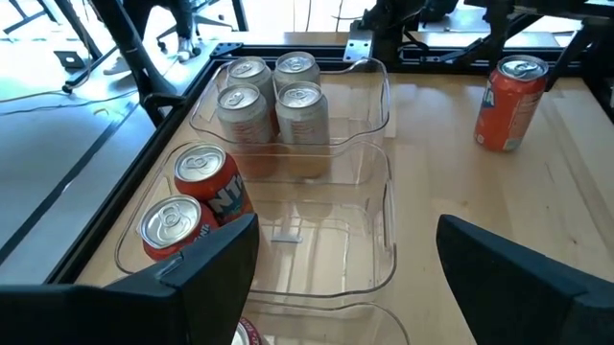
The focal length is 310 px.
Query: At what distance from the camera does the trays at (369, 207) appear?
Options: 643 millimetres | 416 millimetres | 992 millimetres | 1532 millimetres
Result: 416 millimetres
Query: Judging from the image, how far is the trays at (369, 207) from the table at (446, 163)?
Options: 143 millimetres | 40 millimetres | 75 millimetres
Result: 143 millimetres
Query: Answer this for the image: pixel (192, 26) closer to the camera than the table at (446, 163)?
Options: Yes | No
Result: No
